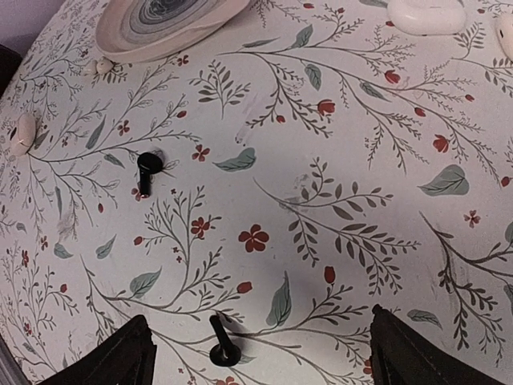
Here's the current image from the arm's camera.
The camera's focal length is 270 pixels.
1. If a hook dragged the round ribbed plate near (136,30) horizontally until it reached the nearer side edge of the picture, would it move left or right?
left
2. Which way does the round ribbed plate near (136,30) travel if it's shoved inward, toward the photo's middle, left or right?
right
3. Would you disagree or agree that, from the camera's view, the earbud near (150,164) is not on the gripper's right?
agree
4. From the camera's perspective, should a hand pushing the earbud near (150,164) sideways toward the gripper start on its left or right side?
left
